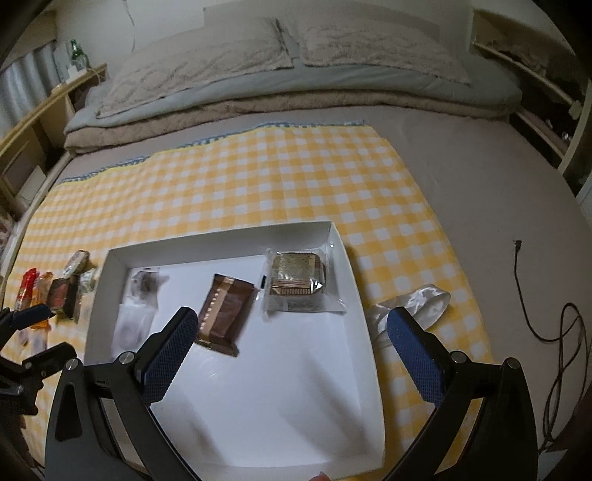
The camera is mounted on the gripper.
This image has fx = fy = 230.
Which one is closer up, the surface at (431, 380) or the surface at (194, 244)? -> the surface at (431, 380)
Estimate the true distance between the surface at (431, 380) and the surface at (194, 244). Roughly is fine. -> about 27 cm
Does the surface at (288, 341) lie farther from the camera than the surface at (235, 111)? Answer yes or no. -> no
Estimate the camera's range to the surface at (394, 382). Roughly is fine. -> about 19 cm
Let me know the depth of the surface at (330, 251). Roughly is fine. -> about 27 cm
How far from the camera would you say the surface at (295, 271) is? Roughly is fine. -> about 24 cm
